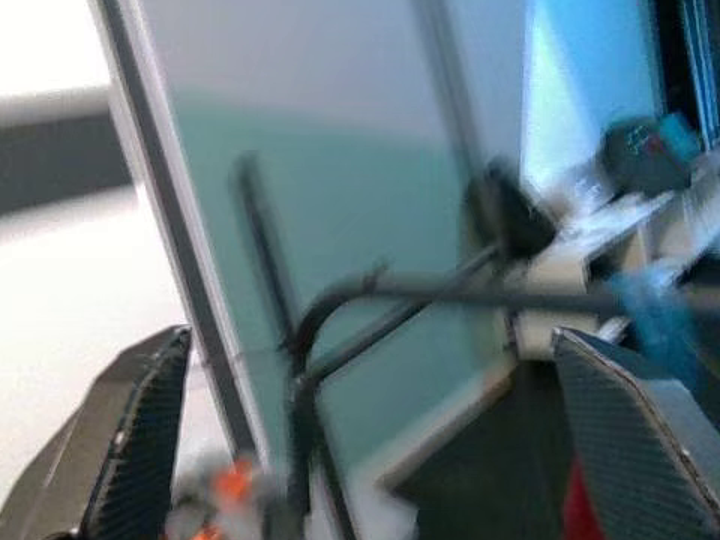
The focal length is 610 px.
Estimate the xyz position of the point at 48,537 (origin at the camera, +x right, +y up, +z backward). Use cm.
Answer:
(-3.4, -2.9, -6.4)

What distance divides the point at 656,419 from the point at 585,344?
2.1 cm

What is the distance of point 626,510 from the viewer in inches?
3.48

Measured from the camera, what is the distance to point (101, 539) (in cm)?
6.8

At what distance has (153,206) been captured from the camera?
119.6cm

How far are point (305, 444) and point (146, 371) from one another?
1.641 ft

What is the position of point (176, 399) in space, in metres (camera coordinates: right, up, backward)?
(-0.030, -0.021, -0.095)

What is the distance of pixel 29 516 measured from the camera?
66mm

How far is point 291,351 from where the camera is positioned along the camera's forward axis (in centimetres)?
54.9

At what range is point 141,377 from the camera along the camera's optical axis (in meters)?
0.09

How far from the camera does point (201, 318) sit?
1.26 meters

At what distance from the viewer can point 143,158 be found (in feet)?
3.88

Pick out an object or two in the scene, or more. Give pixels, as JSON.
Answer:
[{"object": "rail", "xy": [516, 297]}]

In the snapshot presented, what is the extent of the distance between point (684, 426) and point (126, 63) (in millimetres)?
1259
